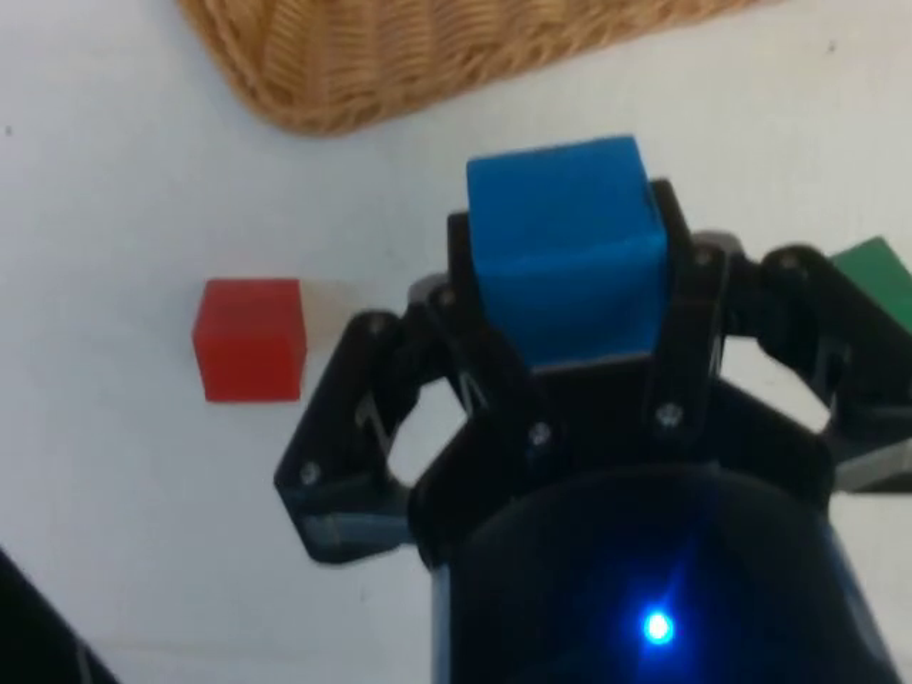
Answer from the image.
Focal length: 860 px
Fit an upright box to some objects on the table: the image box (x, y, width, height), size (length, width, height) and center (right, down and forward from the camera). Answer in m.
- red cube: [192, 279, 114, 123]; [0.052, 0.045, 0.054]; [-0.107, -0.003, 0.466] m

